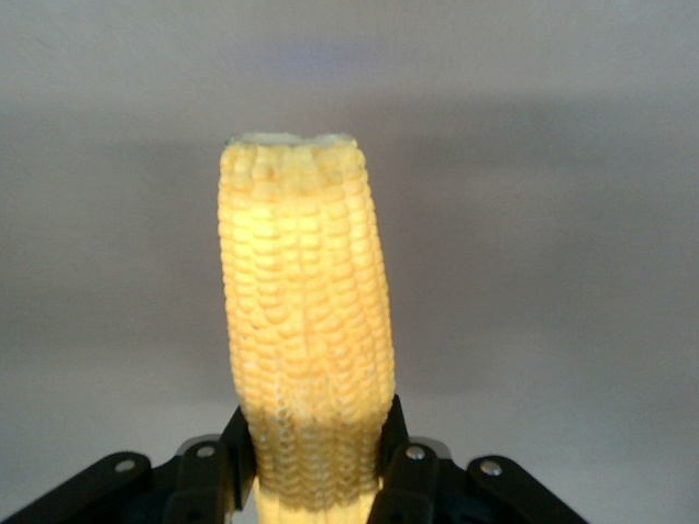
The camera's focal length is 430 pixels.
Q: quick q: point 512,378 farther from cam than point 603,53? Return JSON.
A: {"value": true}
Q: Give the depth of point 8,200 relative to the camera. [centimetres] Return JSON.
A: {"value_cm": 21.1}
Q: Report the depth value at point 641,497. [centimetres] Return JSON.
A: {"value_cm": 32.9}
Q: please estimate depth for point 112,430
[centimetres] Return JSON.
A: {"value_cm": 27.8}
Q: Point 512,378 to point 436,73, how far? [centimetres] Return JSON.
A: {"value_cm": 19.1}
